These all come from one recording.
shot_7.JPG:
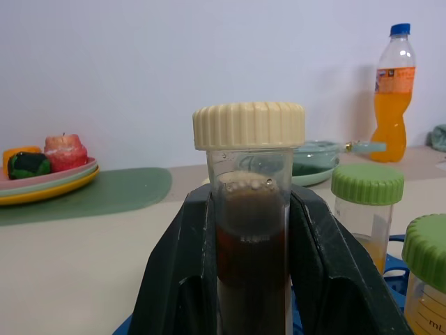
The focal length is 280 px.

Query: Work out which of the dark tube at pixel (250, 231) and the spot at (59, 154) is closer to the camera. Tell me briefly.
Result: The dark tube at pixel (250, 231) is nearer the lens.
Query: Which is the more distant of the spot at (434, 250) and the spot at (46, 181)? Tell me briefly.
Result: I think the spot at (46, 181).
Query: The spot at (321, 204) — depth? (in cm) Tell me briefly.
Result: 7.6 cm or so.
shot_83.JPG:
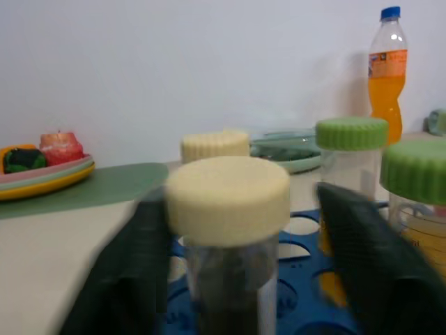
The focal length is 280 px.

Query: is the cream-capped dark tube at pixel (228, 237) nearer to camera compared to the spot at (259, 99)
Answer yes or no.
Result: Yes
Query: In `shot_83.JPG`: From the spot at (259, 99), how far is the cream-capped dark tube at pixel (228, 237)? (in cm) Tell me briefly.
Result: Looks like 53.3 cm.
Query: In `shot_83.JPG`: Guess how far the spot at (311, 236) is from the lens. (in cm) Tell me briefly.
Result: The depth is 17.2 cm.
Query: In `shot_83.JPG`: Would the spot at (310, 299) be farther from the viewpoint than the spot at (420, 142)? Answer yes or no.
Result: Yes
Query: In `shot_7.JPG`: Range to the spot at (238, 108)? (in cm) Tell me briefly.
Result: Estimated at 7.2 cm.
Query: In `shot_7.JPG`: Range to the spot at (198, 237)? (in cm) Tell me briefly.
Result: It's about 6.7 cm away.
